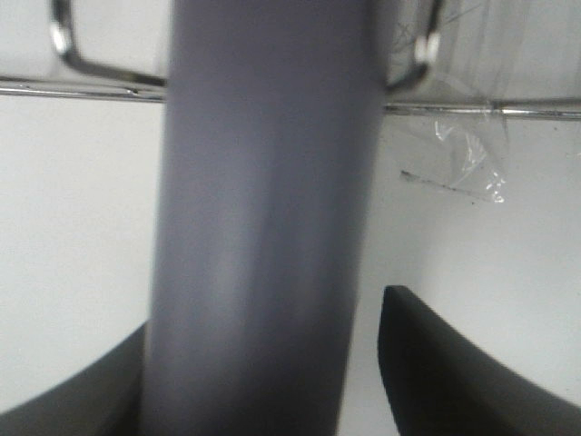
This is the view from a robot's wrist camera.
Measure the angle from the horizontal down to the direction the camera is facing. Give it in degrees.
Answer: 70
